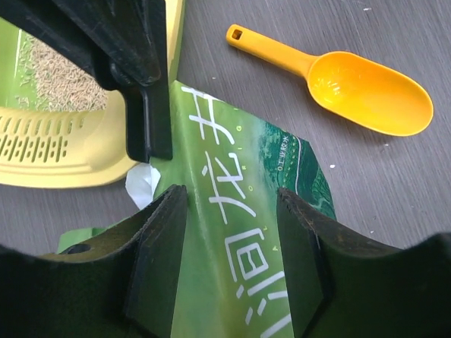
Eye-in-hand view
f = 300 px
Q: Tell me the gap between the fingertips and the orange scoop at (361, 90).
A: About 222 mm
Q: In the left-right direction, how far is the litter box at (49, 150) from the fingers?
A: Left: 173 mm
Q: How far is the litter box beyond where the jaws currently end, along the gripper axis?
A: About 103 mm
